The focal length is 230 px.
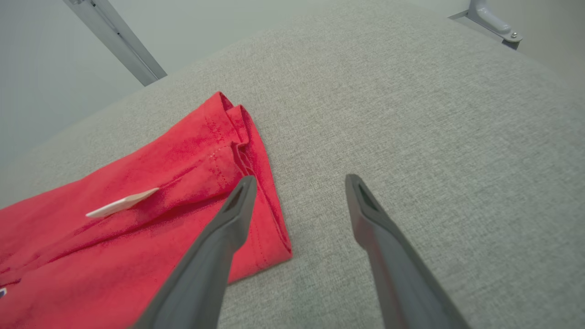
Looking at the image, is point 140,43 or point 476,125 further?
point 140,43

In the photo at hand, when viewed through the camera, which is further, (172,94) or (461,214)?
(172,94)

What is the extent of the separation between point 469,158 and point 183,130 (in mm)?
207

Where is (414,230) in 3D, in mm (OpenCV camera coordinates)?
(68, 37, 123)

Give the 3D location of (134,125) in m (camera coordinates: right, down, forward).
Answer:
(-0.185, -0.046, 0.260)

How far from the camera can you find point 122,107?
31.1 centimetres

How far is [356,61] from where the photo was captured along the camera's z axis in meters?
0.218

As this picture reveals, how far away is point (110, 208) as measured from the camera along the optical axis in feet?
0.529

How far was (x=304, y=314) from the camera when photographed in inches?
4.54

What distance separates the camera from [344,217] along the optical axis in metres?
0.136

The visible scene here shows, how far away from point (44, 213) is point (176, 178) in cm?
14.9

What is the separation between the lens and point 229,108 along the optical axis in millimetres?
191

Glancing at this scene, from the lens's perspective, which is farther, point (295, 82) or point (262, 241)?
point (295, 82)

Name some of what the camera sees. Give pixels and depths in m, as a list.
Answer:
- label [121,205]: 0.160 m
- garment [91,255]: 0.157 m

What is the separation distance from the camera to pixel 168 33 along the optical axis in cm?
55.1

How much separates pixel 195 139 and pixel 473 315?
0.202 metres

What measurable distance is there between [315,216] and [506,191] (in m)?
0.109

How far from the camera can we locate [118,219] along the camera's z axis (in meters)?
0.163
